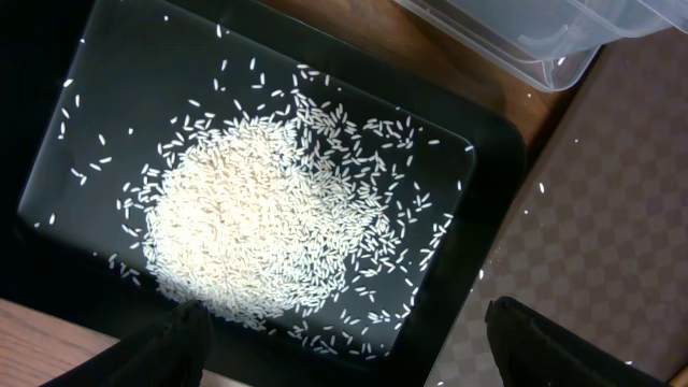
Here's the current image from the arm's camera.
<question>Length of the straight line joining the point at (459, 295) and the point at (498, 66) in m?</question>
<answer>Roughly 0.145 meters.</answer>
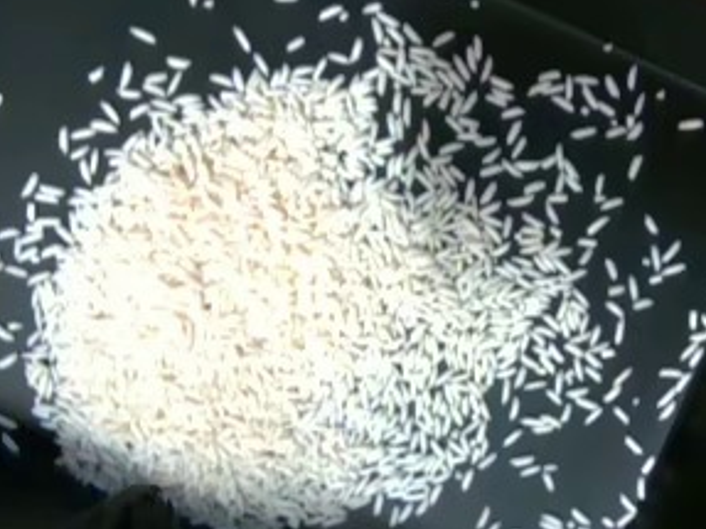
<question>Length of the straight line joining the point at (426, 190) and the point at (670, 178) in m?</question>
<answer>Roughly 0.067 meters.</answer>
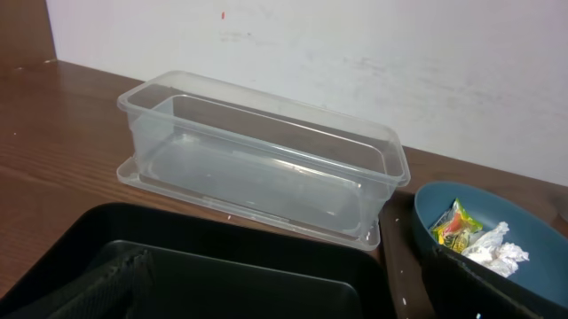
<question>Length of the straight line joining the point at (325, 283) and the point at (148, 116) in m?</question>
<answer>Roughly 0.247 meters.</answer>
